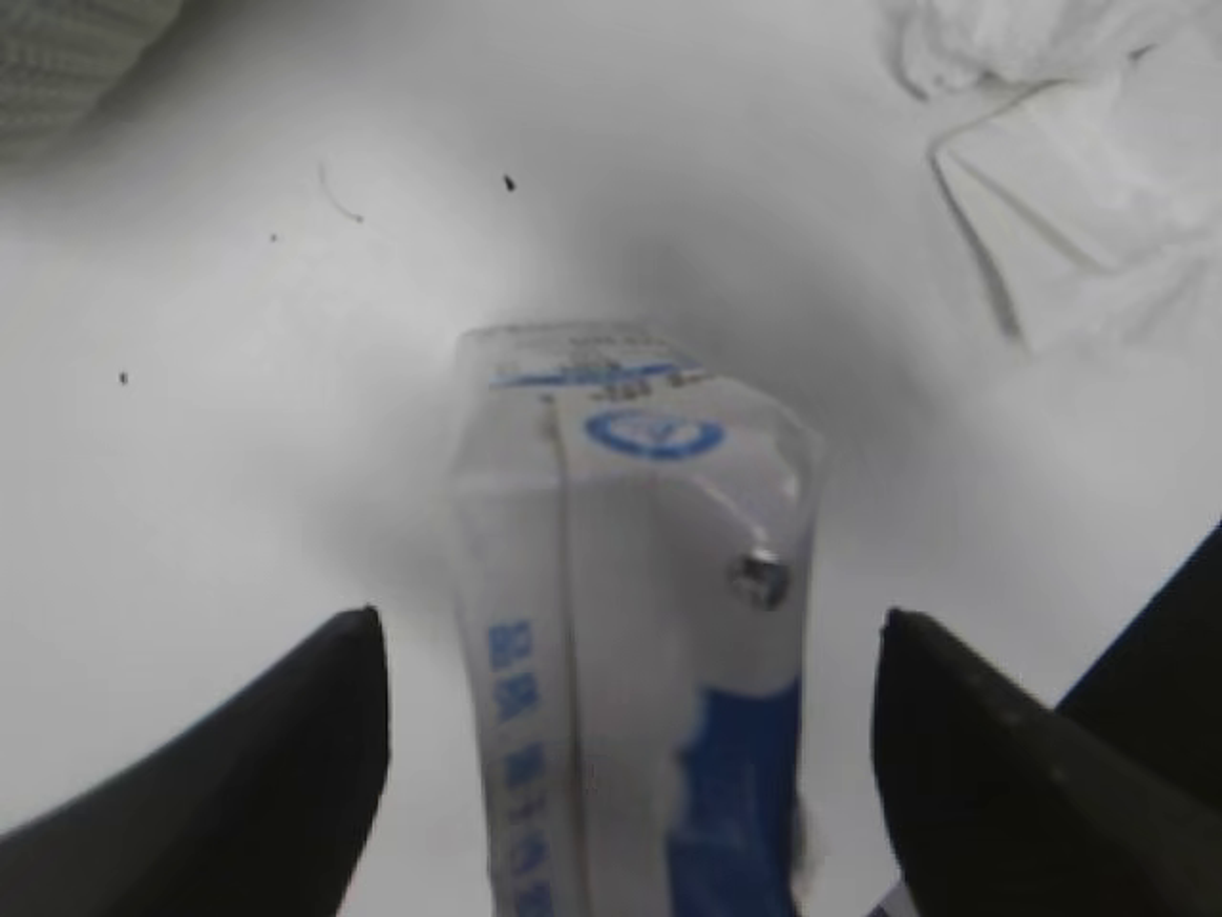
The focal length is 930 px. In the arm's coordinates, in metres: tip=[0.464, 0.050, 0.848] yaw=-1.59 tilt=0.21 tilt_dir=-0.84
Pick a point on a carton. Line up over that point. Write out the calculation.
Carton: at (642, 574)
Spot straight below the gripper: (633, 685)
Error right in the image ~ -0.004 m
Error up in the image ~ 0.026 m
Image right, in the arm's axes = (cos(yaw), sin(yaw)) = (cos(-1.59), sin(-1.59)) = (-0.019, -1.000)
Image up, in the arm's axes = (-sin(yaw), cos(yaw)) = (1.000, -0.019)
Move = error right * image right + error up * image up = -0.004 * (-0.019, -1.000) + 0.026 * (1.000, -0.019) = (0.026, 0.004) m
Target = tip + move = (0.464, 0.050) + (0.026, 0.004) = (0.490, 0.054) m
Distance to move = sqrt(0.026**2 + 0.004**2) = 0.026 m
Lined up already (within 0.02 m)? 0.026 >= 0.02, so no
